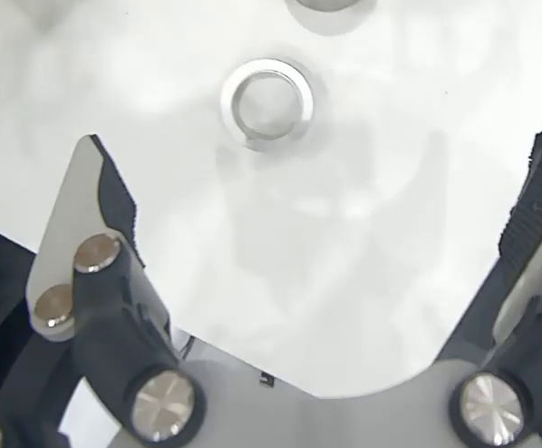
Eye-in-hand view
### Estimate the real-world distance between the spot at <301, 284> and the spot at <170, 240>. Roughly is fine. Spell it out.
Eight centimetres.

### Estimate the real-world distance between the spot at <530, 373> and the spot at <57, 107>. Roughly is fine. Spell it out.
Twenty-six centimetres.

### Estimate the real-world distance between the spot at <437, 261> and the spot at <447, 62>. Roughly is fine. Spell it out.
Eleven centimetres.

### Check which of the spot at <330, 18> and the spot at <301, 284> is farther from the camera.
The spot at <301, 284>.

